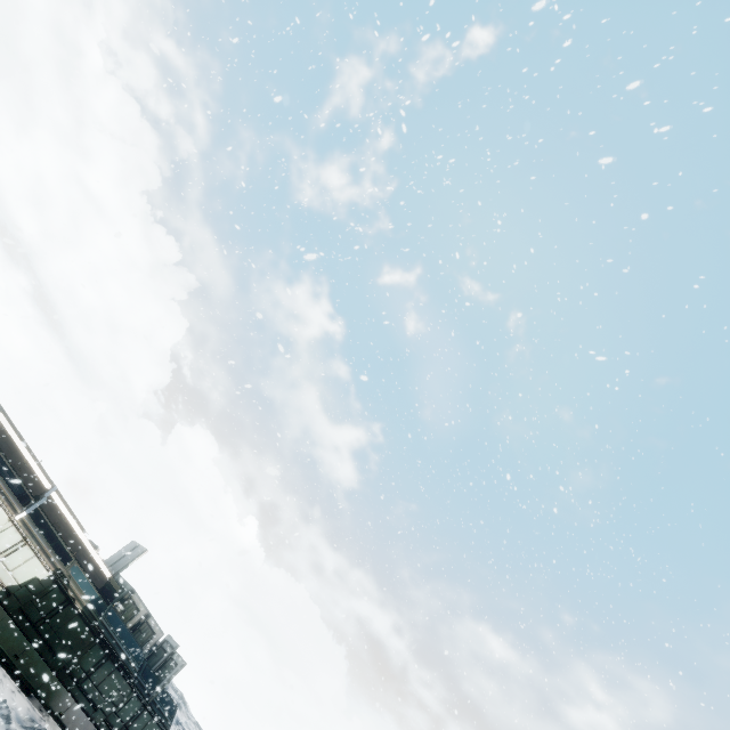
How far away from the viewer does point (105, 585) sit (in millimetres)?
20656

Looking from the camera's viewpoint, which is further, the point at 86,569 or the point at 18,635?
the point at 86,569

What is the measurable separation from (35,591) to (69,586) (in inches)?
54.2

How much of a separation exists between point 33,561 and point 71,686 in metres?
6.21

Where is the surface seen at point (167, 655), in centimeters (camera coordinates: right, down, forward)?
(-1194, 1751, 2202)

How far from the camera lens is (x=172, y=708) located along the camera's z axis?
68.0 feet

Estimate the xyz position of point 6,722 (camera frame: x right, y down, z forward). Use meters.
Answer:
(-12.84, 12.80, 13.06)

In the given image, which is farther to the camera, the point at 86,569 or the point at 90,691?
the point at 86,569

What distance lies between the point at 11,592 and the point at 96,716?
7.53 metres

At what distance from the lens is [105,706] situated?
17969 millimetres

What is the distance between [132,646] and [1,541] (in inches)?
334

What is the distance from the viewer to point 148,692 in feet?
64.7

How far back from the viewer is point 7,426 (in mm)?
19219

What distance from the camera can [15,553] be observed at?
16.6 metres

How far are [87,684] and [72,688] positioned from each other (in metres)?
0.58

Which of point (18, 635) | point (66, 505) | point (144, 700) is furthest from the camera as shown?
point (66, 505)

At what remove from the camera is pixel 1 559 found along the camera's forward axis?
16234mm

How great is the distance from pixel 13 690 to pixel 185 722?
3458 centimetres

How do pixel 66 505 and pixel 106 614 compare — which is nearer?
pixel 106 614

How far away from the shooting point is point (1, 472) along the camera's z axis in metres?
23.1

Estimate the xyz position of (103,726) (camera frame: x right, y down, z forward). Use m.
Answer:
(-12.76, 17.60, 17.80)

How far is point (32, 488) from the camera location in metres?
18.9

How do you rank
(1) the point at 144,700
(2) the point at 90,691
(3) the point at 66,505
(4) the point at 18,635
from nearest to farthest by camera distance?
(4) the point at 18,635 → (2) the point at 90,691 → (1) the point at 144,700 → (3) the point at 66,505
